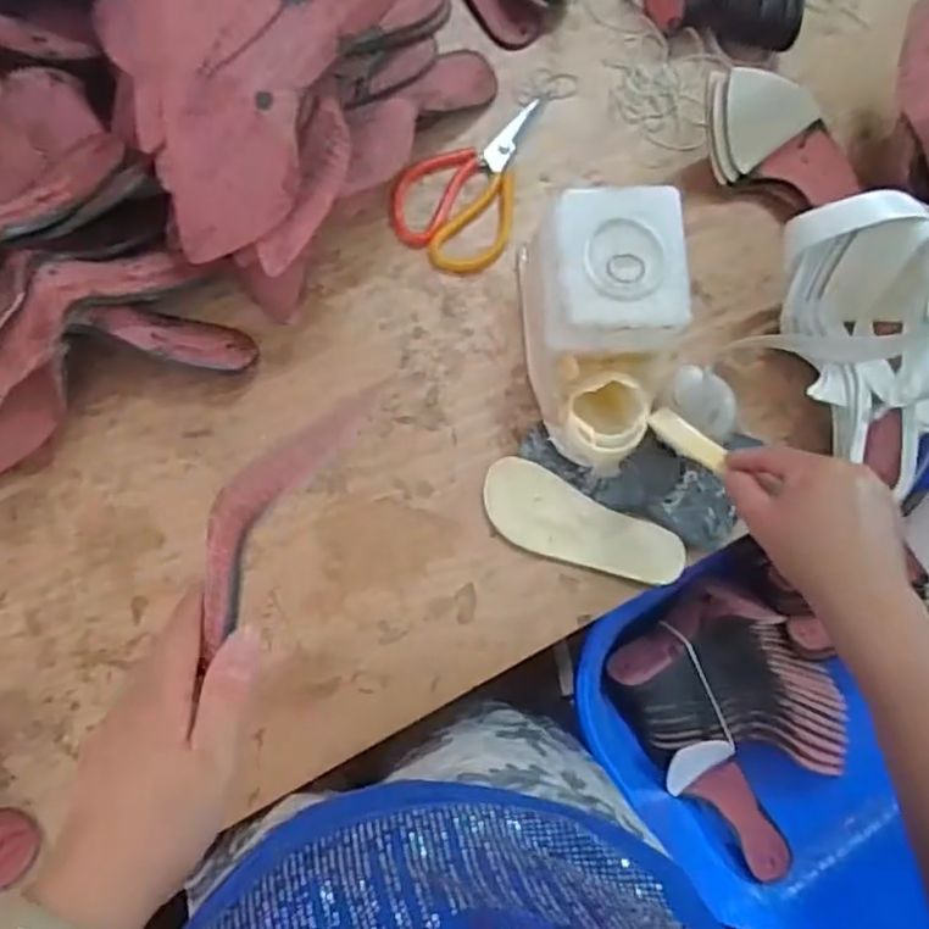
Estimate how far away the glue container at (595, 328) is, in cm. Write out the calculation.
Opposite edges: (604, 186), (604, 470)
Physical span ~ 23.3 cm
Span in the image = 470 - 186 = 284 px
Focal length ~ 760 px
Depth = focal length * physical span / span in the image = 760 * 23.3 / 284 = 62.4 cm
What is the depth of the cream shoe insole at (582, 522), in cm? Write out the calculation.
Opposite edges: (484, 480), (678, 578)
Physical span ~ 18.7 cm
Span in the image = sqrt((678 - 484)**2 + (578 - 480)**2) = 217 px
Depth = focal length * physical span / span in the image = 760 * 18.7 / 217 = 65.5 cm
